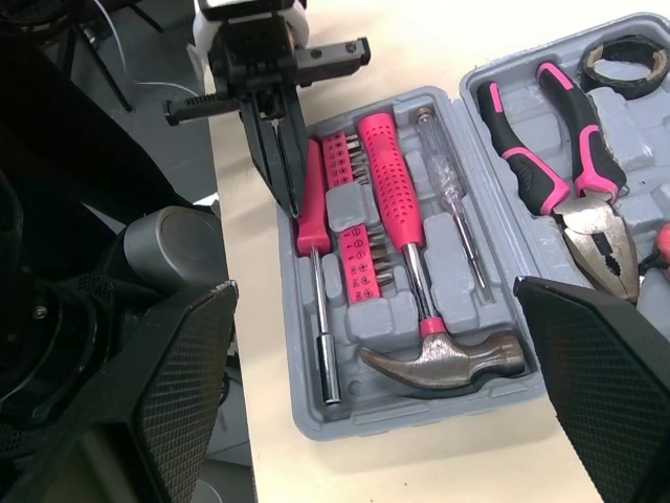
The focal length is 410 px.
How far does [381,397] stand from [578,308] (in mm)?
137

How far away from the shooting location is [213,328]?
0.085 m

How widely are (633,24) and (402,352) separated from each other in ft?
0.770

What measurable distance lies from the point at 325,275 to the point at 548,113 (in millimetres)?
161

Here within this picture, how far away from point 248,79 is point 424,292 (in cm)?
14.3

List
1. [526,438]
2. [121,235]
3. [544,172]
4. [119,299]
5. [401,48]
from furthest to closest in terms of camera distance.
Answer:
[121,235] > [401,48] > [119,299] > [544,172] > [526,438]

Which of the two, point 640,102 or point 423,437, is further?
point 640,102

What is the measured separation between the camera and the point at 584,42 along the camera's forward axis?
0.809 feet

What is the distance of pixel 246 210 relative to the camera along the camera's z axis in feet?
0.943

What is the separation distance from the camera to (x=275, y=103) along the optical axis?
232 mm

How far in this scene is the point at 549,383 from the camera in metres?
0.087

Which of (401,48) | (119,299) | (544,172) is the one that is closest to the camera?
(544,172)

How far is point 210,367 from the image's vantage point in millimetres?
82

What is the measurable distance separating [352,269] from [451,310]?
5.6 cm

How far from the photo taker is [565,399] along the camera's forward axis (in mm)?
80

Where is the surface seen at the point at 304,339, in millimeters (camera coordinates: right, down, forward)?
(-16, 45, 218)

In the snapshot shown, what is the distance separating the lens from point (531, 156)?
0.220m

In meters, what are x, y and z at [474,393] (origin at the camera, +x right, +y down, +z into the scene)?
(0.060, 0.060, 0.178)

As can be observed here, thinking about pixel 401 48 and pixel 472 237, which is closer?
pixel 472 237

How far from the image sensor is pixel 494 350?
7.23 inches

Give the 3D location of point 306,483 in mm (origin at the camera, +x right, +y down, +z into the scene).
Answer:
(-14, 108, 192)

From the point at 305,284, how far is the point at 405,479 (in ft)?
0.356

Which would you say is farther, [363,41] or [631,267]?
[363,41]
